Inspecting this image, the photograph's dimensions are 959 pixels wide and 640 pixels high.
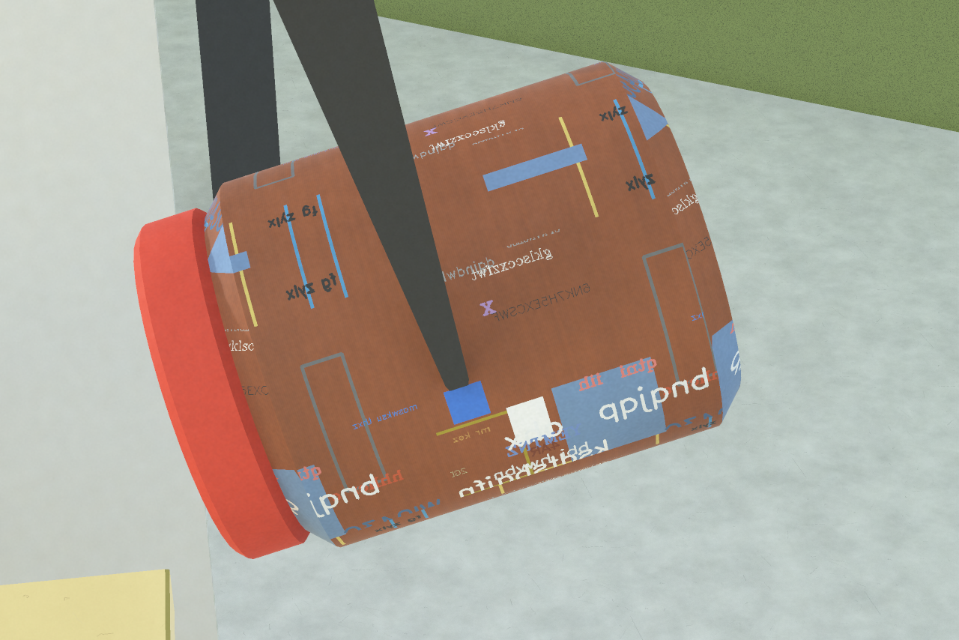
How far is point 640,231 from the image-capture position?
34.0cm

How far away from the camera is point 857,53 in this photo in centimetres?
348.8

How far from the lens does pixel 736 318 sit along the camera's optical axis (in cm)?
284.1

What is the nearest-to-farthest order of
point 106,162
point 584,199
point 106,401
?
point 584,199
point 106,162
point 106,401

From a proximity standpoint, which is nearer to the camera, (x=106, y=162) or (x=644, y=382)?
(x=644, y=382)

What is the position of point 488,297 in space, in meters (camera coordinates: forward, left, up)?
(0.340, -0.002, 0.004)

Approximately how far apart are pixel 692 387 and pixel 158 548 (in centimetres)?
84.8

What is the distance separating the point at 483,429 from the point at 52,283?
2.447 feet

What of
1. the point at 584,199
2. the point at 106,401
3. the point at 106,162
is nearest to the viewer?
the point at 584,199

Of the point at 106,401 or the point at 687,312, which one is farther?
the point at 106,401

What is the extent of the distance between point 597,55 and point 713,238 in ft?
2.724

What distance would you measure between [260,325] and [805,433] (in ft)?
7.475

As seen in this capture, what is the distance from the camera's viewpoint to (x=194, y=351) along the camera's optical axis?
344 mm

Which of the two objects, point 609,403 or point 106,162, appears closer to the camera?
point 609,403

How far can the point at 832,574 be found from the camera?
7.478ft

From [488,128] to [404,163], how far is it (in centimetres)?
6.1

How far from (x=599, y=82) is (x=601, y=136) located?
0.68 inches

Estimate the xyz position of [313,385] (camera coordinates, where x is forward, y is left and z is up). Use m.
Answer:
(0.341, 0.031, -0.012)

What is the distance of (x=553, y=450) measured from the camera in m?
0.357

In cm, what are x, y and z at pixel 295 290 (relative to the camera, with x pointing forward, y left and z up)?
(34.2, 3.5, 0.6)

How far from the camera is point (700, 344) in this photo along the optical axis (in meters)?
0.346

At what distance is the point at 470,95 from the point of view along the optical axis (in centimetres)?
362.7

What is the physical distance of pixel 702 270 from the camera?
343 millimetres
